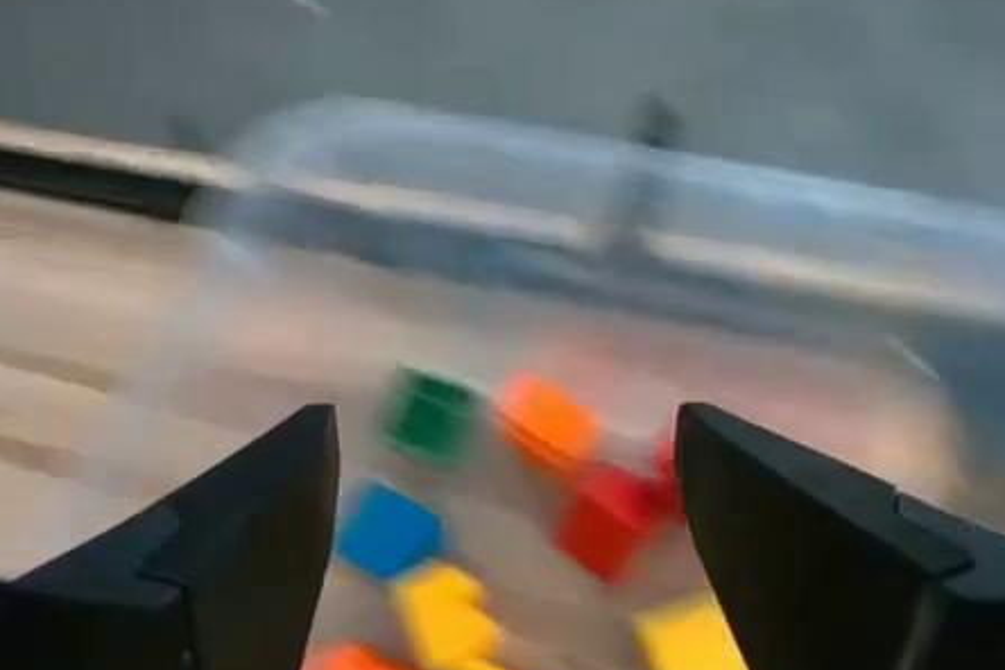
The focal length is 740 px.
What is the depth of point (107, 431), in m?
0.35
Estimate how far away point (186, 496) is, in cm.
7.4
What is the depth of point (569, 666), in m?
0.27
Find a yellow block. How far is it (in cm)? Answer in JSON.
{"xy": [456, 634], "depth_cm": 25.0}
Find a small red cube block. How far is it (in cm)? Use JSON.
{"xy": [605, 528], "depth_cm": 27.0}
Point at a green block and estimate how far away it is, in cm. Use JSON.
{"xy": [428, 417], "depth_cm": 29.9}
